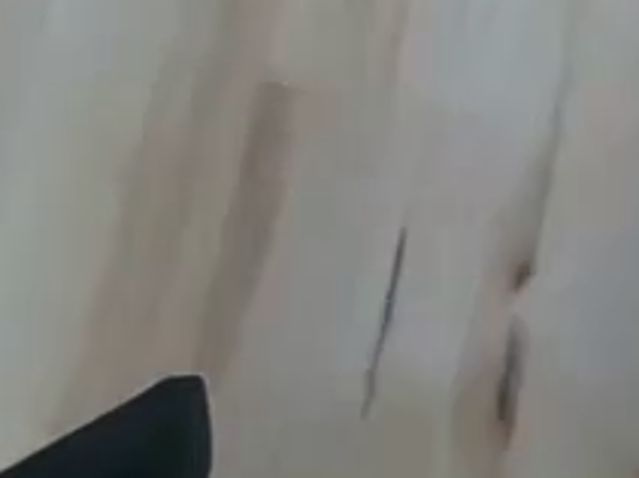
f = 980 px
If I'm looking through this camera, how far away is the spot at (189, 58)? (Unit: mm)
Around 169 millimetres.
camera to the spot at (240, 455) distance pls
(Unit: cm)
Around 15.9 centimetres.
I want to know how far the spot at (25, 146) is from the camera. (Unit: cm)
Around 17.5 centimetres.
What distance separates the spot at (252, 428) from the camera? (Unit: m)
Around 0.159 metres.
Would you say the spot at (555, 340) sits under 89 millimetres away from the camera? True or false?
False.
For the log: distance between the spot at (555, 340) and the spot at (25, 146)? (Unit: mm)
Around 97 millimetres.
